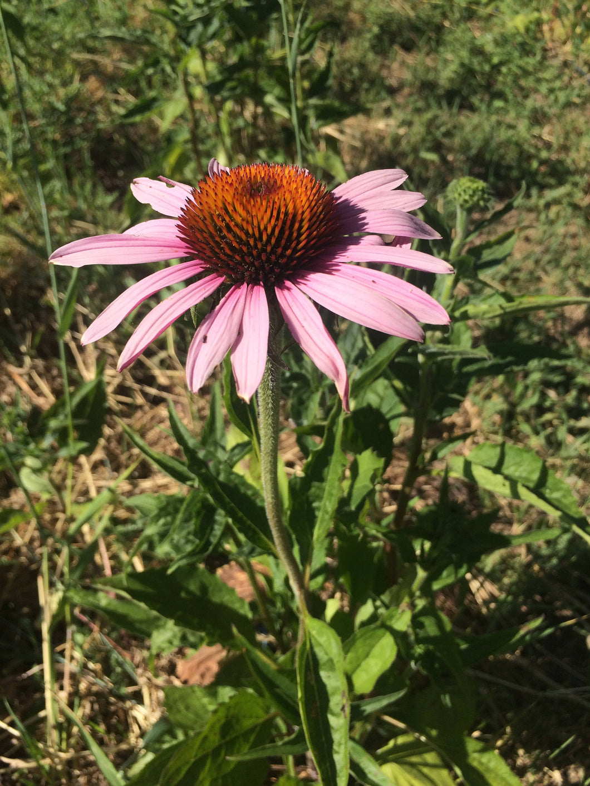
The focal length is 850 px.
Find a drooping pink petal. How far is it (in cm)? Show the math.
Position in the image: (392, 290)
Endpoints: (329, 263), (450, 320)
Apparent span = sqrt((450 - 329)^2 + (320 - 263)^2) = 134 px
Physical span ≈ 3.1 cm
Depth = focal length * physical span / apparent span = 850 * 3.1 / 134 = 19.7 cm
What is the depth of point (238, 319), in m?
0.189
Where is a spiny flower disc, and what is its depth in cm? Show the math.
Position in the image: (259, 222)
Endpoints: (178, 228), (336, 215)
Apparent span = sqrt((336 - 178)^2 + (228 - 215)^2) = 159 px
Physical span ≈ 3.8 cm
Depth = focal length * physical span / apparent span = 850 * 3.8 / 159 = 20.3 cm
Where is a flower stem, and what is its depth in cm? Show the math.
Position in the image: (272, 461)
Endpoints: (272, 310), (303, 614)
Apparent span = sqrt((303 - 272)^2 + (614 - 310)^2) = 306 px
Physical span ≈ 7.5 cm
Depth = focal length * physical span / apparent span = 850 * 7.5 / 306 = 20.8 cm
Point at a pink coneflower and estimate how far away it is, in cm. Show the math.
Position in the image: (268, 266)
Endpoints: (50, 259), (441, 259)
Apparent span = 441 - 50 = 391 px
Physical span ≈ 9.3 cm
Depth = focal length * physical span / apparent span = 850 * 9.3 / 391 = 20.2 cm
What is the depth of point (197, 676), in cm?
32.6
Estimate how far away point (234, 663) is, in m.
0.302
